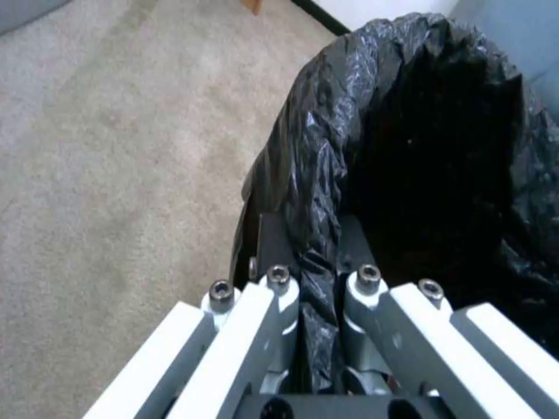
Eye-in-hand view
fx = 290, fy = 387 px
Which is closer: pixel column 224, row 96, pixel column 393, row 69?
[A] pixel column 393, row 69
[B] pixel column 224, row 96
A
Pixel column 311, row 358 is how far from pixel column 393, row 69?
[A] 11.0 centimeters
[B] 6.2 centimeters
A
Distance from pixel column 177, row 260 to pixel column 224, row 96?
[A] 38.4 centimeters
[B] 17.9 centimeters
A
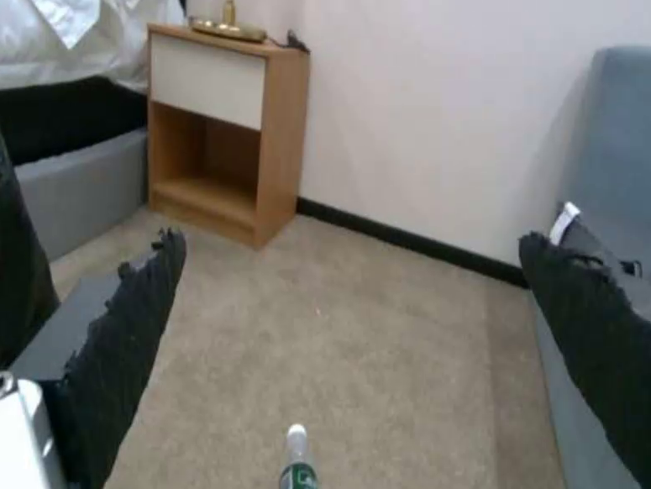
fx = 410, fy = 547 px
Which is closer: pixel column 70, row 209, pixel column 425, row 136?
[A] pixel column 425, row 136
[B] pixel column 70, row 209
B
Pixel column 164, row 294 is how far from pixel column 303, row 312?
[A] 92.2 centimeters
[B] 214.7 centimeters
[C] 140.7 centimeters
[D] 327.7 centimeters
A
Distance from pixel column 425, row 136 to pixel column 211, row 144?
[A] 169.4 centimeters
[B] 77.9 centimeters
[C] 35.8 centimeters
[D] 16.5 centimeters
B
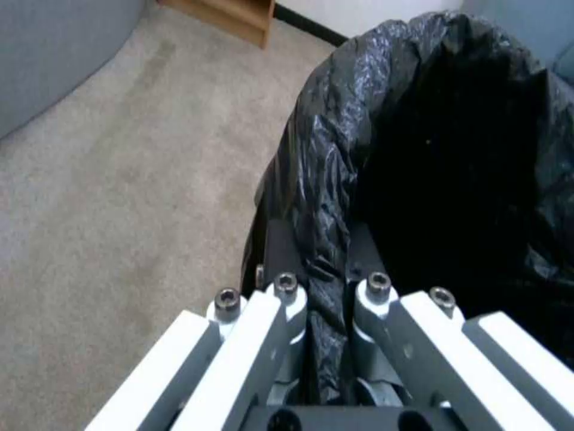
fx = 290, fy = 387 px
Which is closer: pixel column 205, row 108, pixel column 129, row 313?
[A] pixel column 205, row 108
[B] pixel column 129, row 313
B
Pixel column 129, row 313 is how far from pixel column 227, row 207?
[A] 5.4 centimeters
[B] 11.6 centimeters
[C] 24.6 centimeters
C
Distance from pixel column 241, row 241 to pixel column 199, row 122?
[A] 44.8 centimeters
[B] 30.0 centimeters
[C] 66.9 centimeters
B
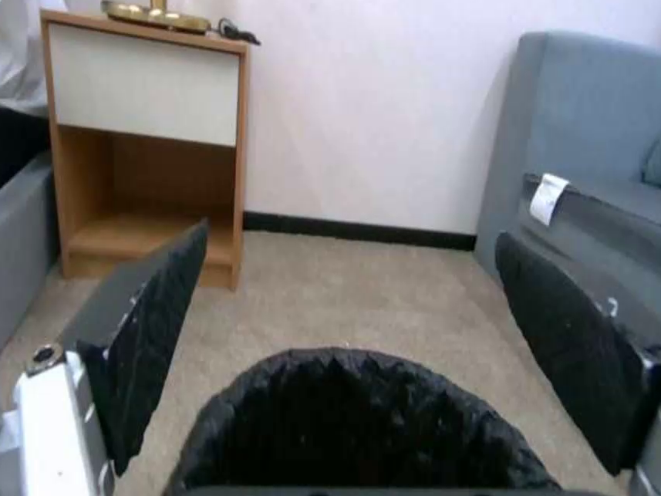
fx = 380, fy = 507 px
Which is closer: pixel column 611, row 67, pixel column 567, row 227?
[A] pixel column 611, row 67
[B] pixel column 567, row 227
B
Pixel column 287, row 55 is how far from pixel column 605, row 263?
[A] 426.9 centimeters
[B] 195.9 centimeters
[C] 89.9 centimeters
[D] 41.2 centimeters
C
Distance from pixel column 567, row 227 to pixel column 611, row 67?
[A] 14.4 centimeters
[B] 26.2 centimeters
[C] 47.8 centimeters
C
